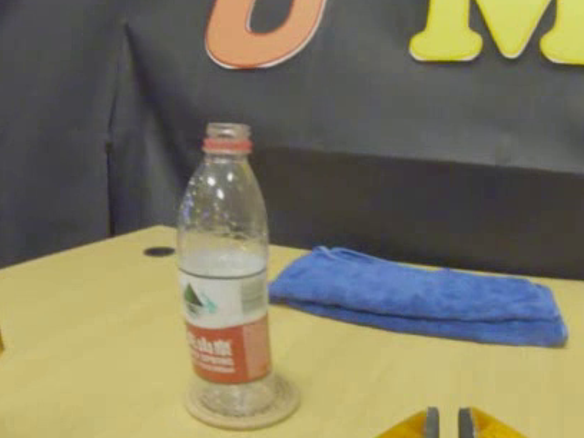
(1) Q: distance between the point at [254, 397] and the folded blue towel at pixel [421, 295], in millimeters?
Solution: Approximately 255 mm.
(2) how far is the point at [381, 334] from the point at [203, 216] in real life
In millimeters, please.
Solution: Approximately 279 mm.
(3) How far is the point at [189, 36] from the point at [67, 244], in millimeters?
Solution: Approximately 512 mm.
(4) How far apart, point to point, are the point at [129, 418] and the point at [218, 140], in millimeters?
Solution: Approximately 243 mm.
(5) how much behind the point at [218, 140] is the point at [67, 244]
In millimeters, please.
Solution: Approximately 555 mm.
